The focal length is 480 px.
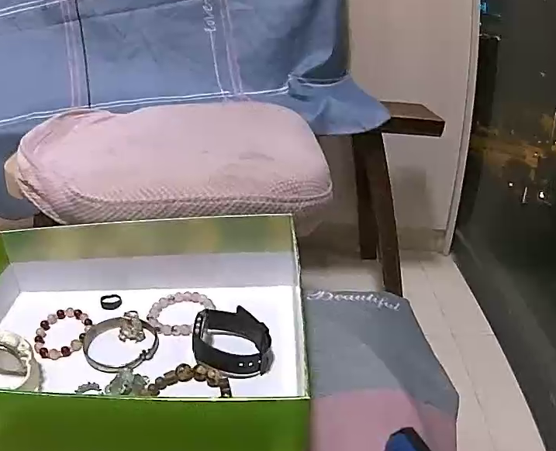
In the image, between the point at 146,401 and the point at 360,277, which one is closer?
the point at 146,401

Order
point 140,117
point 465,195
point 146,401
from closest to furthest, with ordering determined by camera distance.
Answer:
point 146,401 → point 140,117 → point 465,195

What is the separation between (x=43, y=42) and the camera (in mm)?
935

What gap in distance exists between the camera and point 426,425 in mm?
296

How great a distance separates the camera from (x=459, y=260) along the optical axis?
1.290 metres

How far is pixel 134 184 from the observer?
0.468 meters

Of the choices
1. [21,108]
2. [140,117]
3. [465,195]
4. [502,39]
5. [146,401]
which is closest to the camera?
[146,401]

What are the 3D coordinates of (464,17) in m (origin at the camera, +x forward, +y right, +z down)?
(1.038, 0.473, -0.520)

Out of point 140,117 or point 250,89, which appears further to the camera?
point 250,89

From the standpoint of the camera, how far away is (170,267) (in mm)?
411

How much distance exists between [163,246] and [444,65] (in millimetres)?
961

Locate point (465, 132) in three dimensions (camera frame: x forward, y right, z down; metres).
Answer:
(1.172, 0.496, -0.254)

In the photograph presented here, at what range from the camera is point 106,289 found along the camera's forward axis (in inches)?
16.52

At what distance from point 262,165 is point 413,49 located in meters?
0.769

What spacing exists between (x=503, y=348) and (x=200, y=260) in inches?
34.38

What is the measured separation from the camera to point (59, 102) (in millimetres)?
936

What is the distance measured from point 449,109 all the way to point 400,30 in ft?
0.769

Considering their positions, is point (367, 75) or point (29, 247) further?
point (367, 75)

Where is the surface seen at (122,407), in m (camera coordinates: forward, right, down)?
(0.218, -0.077, 0.092)

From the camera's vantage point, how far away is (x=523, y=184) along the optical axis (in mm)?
1011

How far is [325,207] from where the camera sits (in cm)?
51.4

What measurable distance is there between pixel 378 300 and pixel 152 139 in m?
0.348

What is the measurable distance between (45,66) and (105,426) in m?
0.952
